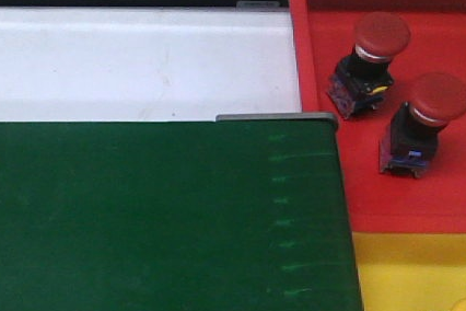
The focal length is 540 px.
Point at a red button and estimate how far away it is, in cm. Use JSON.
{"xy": [383, 34], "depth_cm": 37.2}
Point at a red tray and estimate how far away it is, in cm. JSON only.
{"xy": [461, 26], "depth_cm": 47.6}
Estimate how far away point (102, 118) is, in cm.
44.2
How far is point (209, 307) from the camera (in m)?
0.303
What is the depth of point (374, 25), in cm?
37.5
